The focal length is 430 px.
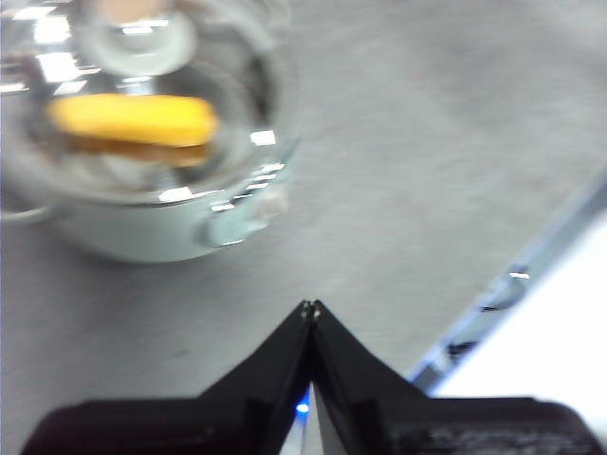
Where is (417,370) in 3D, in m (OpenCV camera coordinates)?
(0.105, 0.139, 0.423)

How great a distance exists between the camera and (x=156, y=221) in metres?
0.315

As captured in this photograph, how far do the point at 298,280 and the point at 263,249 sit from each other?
4.8 centimetres

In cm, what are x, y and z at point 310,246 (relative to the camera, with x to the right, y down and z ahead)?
(0.0, 2.0, 45.5)

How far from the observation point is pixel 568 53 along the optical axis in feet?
2.149

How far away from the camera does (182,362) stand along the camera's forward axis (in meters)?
0.389

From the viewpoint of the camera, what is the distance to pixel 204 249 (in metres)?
0.381

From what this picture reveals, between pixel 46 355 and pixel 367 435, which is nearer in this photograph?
pixel 367 435

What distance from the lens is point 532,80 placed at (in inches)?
24.29

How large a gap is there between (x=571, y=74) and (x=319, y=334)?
70.1 cm

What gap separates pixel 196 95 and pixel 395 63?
286 mm

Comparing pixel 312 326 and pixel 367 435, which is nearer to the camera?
pixel 367 435

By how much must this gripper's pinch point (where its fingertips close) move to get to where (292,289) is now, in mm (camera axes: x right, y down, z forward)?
(-18, 35, 301)

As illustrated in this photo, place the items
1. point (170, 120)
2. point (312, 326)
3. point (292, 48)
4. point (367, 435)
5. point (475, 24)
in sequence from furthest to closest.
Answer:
point (475, 24) → point (292, 48) → point (170, 120) → point (312, 326) → point (367, 435)

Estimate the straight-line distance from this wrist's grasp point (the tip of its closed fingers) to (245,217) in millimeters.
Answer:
231

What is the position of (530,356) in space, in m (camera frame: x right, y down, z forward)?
(0.226, 0.133, 0.446)

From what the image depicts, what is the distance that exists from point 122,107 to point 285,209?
0.608 ft

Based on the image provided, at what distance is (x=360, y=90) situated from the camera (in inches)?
21.79

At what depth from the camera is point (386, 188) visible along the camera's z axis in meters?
0.501

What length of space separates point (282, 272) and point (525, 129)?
38.7 centimetres

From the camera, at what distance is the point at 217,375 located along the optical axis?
39.0 centimetres

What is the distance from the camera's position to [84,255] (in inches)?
16.24

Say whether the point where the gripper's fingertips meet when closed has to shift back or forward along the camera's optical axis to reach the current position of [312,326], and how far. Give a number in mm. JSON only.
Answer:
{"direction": "back", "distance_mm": 22}

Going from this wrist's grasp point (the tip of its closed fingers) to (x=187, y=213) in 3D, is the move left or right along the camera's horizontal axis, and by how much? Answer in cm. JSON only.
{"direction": "left", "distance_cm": 9.0}

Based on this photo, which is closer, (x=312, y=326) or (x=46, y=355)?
(x=312, y=326)

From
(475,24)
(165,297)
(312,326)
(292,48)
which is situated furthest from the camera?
(475,24)

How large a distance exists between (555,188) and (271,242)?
1.204ft
